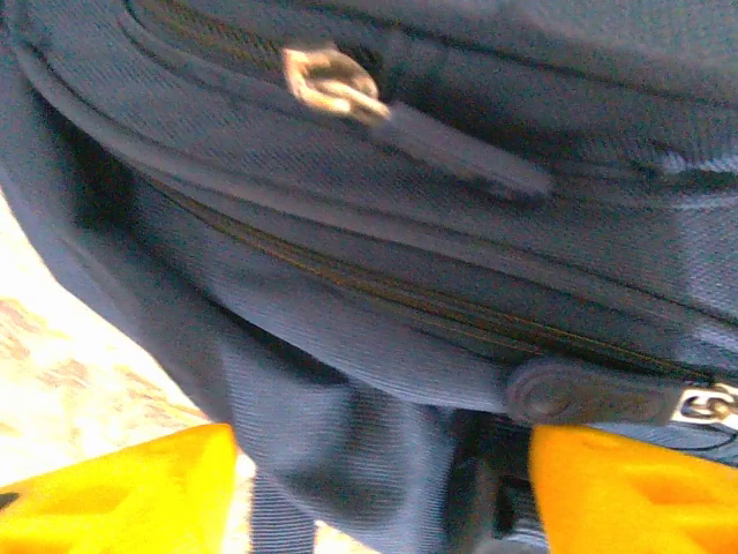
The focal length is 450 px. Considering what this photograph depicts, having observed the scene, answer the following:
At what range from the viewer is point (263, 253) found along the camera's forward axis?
93 millimetres

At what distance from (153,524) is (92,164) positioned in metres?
0.08

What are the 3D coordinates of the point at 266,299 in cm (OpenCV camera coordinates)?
(-2.2, 0.4, 9.2)

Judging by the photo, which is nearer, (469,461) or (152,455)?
(152,455)

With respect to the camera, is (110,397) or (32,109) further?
(110,397)

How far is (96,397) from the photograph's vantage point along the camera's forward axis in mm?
166

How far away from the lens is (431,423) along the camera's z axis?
99 mm

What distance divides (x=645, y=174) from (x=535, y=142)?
0.058ft

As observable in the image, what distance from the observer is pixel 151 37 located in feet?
0.28

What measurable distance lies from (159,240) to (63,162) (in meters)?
0.03

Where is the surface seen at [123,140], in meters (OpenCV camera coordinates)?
(-0.049, -0.027, 0.088)

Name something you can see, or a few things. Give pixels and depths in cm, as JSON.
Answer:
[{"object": "metal zip puller", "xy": [329, 83], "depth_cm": 6.9}]

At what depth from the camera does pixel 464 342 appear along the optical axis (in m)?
0.09

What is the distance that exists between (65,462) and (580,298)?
179 millimetres

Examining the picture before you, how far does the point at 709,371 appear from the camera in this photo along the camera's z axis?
77 millimetres

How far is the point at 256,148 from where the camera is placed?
84mm

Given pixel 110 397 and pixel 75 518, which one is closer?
pixel 75 518

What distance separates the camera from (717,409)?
0.256 feet
